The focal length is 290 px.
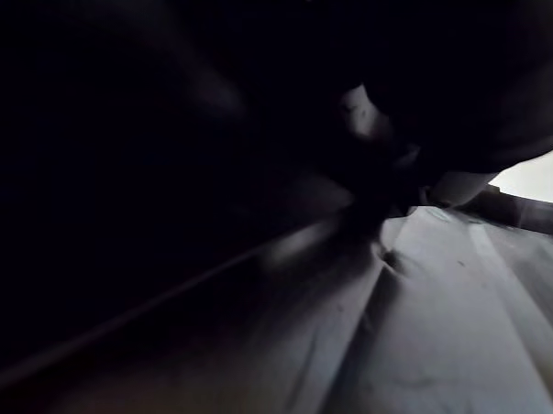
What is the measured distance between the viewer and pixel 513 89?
0.066 metres

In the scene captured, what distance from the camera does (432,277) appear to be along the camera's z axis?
0.114 meters

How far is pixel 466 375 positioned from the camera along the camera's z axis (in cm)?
7.5

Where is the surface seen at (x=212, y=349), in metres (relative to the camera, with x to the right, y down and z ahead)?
(-0.014, 0.032, 0.063)

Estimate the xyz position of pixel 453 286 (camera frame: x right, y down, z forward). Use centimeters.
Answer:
(7.1, 3.2, 11.3)

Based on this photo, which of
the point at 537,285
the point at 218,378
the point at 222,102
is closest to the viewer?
the point at 218,378

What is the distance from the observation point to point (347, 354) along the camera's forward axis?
2.90 inches

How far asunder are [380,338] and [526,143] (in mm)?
68

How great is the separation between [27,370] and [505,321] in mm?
136

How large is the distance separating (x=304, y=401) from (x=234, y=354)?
0.019 meters

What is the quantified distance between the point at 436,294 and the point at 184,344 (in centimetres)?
9.1

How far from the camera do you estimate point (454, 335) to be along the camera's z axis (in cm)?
8.8

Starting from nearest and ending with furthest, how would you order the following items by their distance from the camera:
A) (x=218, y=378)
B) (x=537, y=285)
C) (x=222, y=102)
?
(x=218, y=378) < (x=222, y=102) < (x=537, y=285)

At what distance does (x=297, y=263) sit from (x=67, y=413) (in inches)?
2.67

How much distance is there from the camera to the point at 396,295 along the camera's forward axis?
0.100 meters

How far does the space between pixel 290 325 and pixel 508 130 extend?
77 mm

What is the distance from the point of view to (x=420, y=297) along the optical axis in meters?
0.102

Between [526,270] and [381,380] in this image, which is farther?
[526,270]

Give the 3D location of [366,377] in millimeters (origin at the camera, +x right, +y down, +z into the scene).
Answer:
(22, 42, 69)

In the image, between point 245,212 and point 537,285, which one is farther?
point 537,285

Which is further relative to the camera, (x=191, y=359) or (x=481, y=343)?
(x=481, y=343)

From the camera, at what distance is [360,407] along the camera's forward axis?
62mm

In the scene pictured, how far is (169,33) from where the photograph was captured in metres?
0.068
